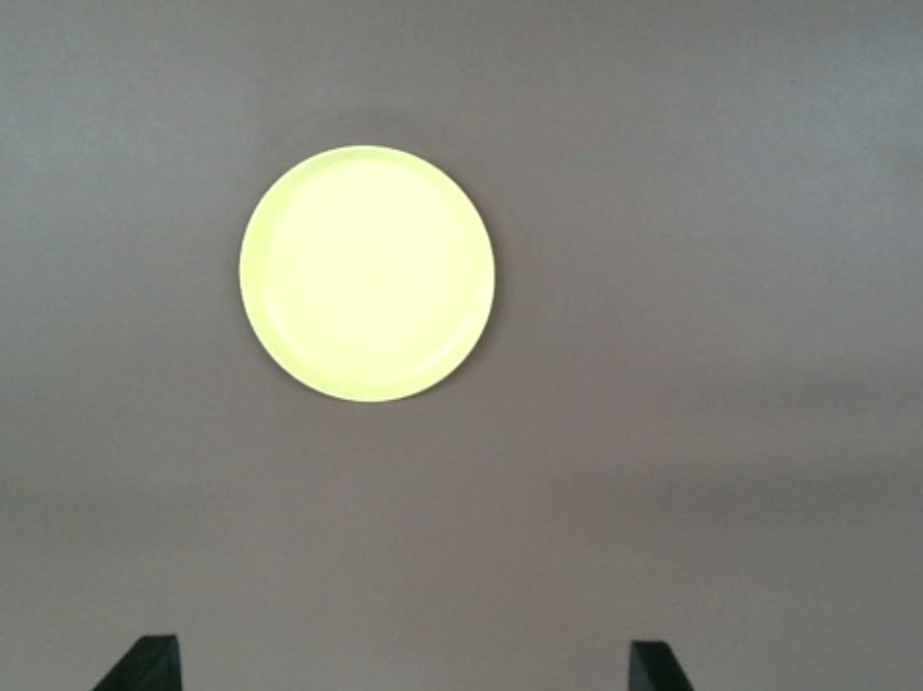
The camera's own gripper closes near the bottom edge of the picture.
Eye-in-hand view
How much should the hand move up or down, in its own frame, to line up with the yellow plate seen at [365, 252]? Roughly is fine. up: 4 inches
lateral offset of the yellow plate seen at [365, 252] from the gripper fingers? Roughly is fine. left: 2 inches
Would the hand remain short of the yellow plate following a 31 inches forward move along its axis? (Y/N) N
